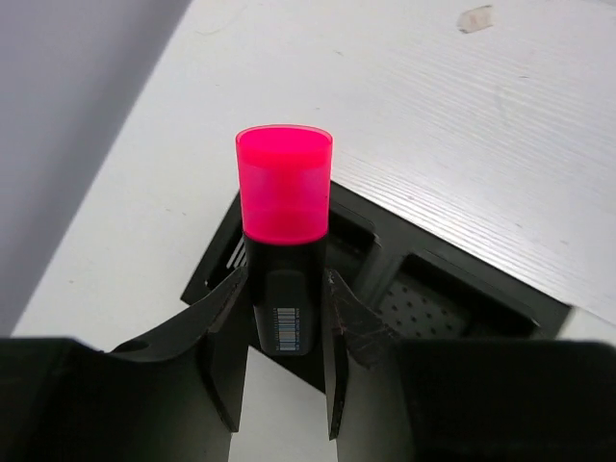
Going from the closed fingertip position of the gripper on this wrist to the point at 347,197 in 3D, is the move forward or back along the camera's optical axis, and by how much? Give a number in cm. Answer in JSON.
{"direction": "forward", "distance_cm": 6.4}

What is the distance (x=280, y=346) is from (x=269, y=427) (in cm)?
23.2

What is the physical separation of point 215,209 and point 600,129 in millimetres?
343

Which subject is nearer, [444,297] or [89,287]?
[444,297]

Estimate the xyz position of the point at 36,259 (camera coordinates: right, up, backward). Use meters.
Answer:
(-0.290, -0.027, -0.410)

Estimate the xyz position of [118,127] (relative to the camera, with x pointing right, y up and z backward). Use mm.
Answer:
(-194, 114, -400)

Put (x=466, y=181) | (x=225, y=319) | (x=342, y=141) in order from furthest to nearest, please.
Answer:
(x=342, y=141) > (x=466, y=181) > (x=225, y=319)

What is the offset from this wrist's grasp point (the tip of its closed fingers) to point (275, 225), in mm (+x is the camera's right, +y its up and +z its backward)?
(-2, 19, 39)

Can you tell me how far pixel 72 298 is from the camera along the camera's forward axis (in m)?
0.39

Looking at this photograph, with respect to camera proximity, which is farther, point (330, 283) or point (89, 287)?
point (89, 287)

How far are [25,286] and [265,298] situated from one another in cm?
40.4

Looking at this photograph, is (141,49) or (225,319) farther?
(141,49)

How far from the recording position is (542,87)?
321 millimetres

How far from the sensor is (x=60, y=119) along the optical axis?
37.0 centimetres

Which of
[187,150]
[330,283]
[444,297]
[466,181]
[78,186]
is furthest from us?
[78,186]

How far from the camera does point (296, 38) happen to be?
0.37 m

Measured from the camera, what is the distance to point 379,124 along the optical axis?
34.5cm

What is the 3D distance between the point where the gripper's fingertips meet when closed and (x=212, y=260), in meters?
0.09

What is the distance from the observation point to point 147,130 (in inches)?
15.38

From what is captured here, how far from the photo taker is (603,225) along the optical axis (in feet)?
0.99

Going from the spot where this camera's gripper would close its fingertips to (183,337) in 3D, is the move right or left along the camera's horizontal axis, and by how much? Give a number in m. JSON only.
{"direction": "left", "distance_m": 0.020}

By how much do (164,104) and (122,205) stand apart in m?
0.11

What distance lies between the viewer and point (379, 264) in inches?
8.14

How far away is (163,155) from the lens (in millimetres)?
384

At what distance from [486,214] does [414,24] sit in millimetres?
187

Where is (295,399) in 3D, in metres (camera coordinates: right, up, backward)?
(-0.004, -0.148, -0.337)

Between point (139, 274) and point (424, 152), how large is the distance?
29.8 cm
